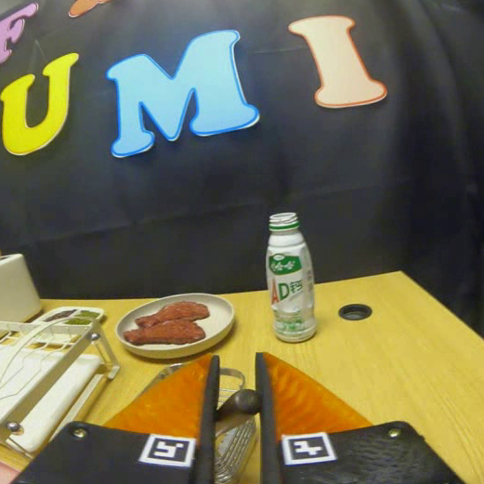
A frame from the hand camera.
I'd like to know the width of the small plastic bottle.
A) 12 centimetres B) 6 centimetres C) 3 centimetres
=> B
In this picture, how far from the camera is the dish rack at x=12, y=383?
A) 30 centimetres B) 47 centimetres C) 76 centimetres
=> A
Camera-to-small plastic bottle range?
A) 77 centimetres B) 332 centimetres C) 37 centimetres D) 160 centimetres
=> C
